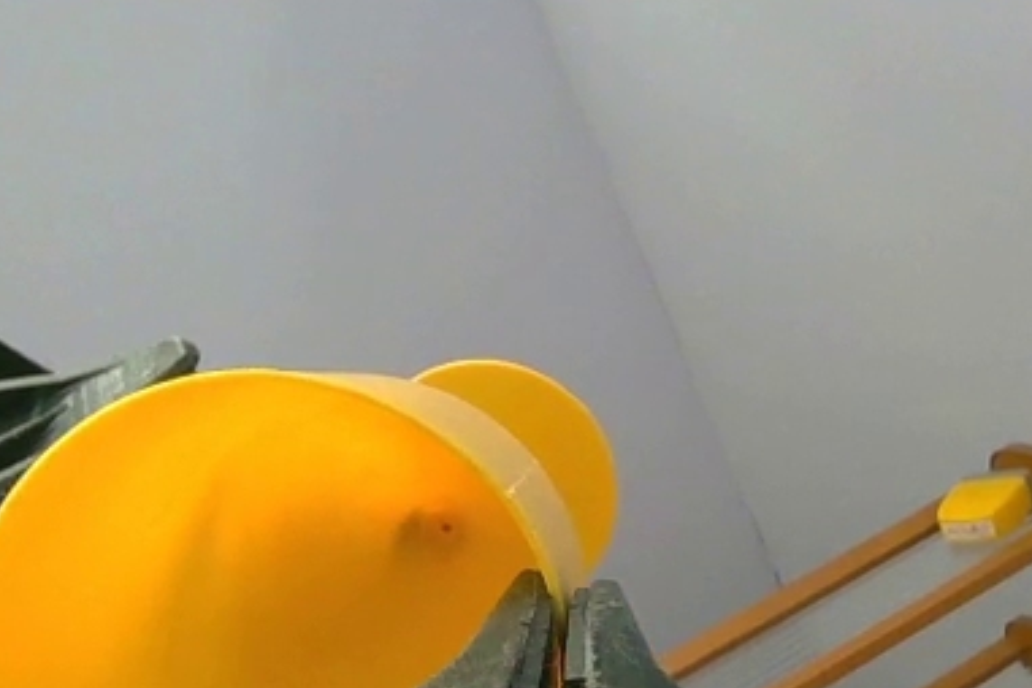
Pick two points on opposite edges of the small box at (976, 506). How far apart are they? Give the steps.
True size ≈ 4.8 cm
Edge pixels: (941, 506), (1030, 506)
Apparent size = 1030 - 941 = 89 px
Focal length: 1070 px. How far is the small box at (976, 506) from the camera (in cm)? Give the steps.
Depth = focal length × true size / apparent size = 1070 × 4.8 / 89 = 57.7 cm
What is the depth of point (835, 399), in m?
0.813
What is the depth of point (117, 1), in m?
0.661
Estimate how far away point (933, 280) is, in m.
0.702
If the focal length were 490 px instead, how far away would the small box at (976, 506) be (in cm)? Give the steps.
Depth = focal length × true size / apparent size = 490 × 4.8 / 89 = 26.4 cm
